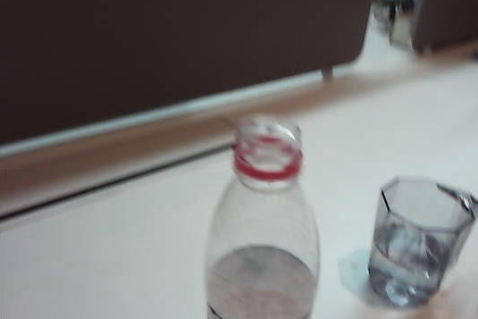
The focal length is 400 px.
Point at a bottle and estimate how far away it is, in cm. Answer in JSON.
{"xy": [263, 253], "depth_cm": 19.2}
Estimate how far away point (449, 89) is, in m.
0.931
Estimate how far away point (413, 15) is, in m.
1.039
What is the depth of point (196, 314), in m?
0.367
